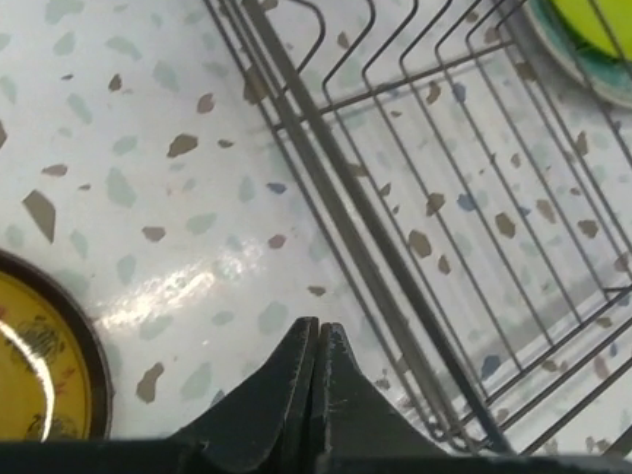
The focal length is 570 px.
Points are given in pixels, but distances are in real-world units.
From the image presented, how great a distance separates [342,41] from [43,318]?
24.3 centimetres

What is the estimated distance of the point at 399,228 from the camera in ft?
1.158

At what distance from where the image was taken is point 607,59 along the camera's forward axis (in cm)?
44.6

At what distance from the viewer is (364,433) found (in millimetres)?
77

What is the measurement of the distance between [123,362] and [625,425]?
33.0 cm

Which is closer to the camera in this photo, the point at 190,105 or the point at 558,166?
the point at 190,105

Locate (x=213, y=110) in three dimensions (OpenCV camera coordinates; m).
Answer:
(-0.058, -0.072, 0.329)

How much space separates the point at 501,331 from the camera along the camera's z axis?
35.9cm

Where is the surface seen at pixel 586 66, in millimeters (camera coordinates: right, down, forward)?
(213, -135, 435)

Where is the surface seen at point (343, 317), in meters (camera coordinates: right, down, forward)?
(0.016, 0.046, 0.325)

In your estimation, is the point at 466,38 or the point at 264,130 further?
the point at 466,38

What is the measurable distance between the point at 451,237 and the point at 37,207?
0.237 m

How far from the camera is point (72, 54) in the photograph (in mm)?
308

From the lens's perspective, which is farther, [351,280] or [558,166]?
[558,166]

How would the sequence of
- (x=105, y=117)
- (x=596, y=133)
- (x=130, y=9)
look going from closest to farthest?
(x=105, y=117) < (x=130, y=9) < (x=596, y=133)

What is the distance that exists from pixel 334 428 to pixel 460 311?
289 mm

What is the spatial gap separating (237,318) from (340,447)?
9.29 inches

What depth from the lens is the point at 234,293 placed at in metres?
0.307

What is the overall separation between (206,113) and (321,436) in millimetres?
276

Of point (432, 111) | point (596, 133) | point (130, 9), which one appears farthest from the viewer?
point (596, 133)

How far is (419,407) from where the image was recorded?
32.5 cm

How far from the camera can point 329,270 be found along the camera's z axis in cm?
32.9

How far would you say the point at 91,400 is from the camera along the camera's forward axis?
0.853 feet
